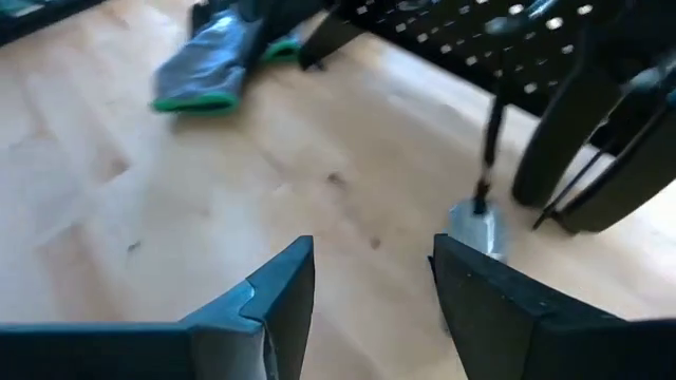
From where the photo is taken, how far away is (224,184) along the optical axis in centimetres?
27.2

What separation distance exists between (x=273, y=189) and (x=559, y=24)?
0.708 feet

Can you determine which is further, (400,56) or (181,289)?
(400,56)

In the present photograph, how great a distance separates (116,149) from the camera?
0.31 m

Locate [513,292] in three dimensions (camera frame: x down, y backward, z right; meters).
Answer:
(0.020, -0.067, 0.033)

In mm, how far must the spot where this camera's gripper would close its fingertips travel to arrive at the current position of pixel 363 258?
118

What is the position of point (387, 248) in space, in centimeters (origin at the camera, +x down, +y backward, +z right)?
(3.7, -22.7, 2.8)

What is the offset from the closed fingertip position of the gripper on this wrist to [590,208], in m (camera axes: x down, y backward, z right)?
(-0.011, -0.039, 0.097)

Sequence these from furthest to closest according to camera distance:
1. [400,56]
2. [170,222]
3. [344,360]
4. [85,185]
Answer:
[400,56]
[85,185]
[170,222]
[344,360]

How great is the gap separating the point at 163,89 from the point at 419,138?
22.9 centimetres

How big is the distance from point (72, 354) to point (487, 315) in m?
0.07

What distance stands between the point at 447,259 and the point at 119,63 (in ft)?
1.46

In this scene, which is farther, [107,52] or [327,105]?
[107,52]

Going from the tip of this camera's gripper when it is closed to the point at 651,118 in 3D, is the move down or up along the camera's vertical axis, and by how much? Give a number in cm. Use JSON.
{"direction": "up", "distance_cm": 4.3}

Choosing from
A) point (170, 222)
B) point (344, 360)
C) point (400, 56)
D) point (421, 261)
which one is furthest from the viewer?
point (400, 56)

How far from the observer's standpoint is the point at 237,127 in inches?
12.13

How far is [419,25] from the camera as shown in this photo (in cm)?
28.3

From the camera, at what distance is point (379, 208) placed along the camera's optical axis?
245 millimetres

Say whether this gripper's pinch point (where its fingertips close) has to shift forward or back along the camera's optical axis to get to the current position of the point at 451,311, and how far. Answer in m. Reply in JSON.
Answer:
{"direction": "back", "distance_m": 0.019}

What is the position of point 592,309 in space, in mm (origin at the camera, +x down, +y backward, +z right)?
(21, -62, 45)

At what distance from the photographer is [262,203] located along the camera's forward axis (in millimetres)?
258

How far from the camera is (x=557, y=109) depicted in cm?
12.3

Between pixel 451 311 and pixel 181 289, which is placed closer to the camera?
pixel 451 311

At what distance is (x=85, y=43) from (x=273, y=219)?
385 mm

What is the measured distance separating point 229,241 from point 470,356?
7.74 inches

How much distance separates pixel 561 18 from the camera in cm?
19.7

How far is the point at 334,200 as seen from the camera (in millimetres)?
253
